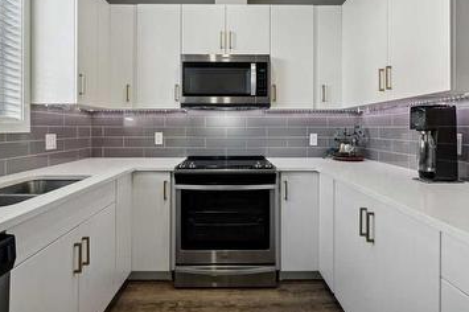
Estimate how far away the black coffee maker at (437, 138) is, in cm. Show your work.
Edges: (432, 104), (435, 181)
Physical size ≈ 39.2 cm
Size in the image = √((435 - 432)² + (181 - 104)²) = 77 px
Focal length ≈ 350 px
Depth = focal length × physical size / size in the image = 350 × 39.2 / 77 = 178.2 cm
